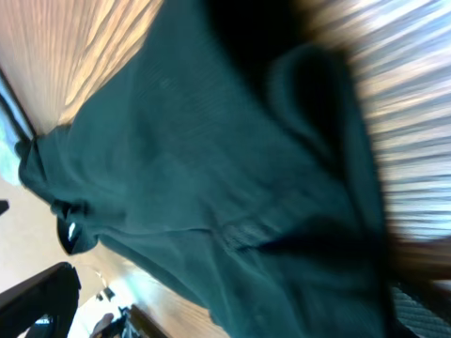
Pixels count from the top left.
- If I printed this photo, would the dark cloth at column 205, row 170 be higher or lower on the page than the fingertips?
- higher
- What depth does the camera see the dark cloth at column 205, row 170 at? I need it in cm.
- 10.7 cm
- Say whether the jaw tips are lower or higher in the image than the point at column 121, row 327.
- higher
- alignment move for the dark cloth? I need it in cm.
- left by 0.5 cm; up by 2.6 cm
